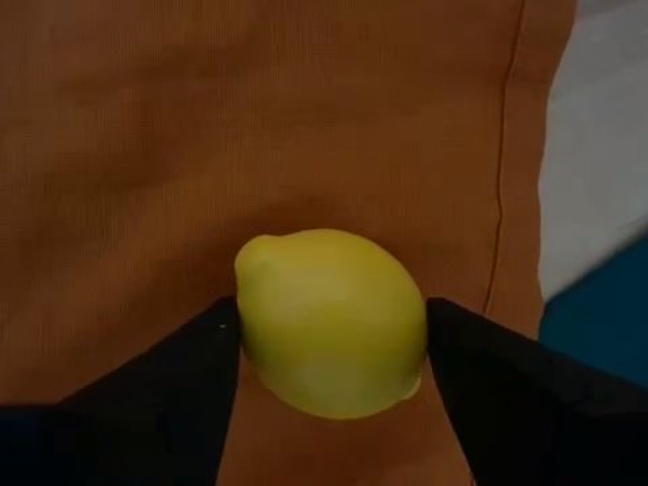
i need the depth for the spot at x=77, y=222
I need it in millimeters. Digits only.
102
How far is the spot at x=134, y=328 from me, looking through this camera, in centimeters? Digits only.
10.9
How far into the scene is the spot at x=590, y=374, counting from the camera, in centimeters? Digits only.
7.0
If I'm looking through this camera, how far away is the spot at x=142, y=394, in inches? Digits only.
2.3
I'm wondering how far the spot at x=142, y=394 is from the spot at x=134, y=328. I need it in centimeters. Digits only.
5.5
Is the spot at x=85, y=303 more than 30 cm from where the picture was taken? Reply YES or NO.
NO
